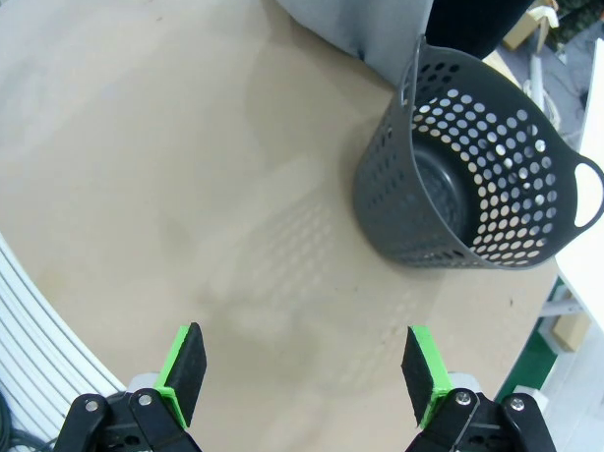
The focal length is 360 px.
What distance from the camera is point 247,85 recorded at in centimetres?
49.2

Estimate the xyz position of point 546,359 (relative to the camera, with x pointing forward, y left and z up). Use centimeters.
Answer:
(129.7, -114.1, -61.5)

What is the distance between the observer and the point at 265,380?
0.405 meters

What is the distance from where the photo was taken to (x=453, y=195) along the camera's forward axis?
505 millimetres

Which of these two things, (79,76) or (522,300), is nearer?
(79,76)

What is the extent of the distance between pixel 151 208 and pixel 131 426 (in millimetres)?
378

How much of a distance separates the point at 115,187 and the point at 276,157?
22.0 centimetres

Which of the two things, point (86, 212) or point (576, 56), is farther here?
point (576, 56)

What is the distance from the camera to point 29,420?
31.6cm

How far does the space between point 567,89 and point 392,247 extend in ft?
9.120

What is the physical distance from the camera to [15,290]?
354 mm

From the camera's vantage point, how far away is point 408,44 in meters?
0.424

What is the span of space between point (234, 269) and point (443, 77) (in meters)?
0.341

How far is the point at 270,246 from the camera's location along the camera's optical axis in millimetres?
445

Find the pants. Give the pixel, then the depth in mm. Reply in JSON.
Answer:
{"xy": [370, 23], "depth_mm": 449}

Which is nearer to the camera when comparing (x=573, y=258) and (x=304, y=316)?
(x=304, y=316)

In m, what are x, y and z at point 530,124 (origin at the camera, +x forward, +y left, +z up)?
(0.358, -0.278, 0.126)

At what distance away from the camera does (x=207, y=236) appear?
430 millimetres
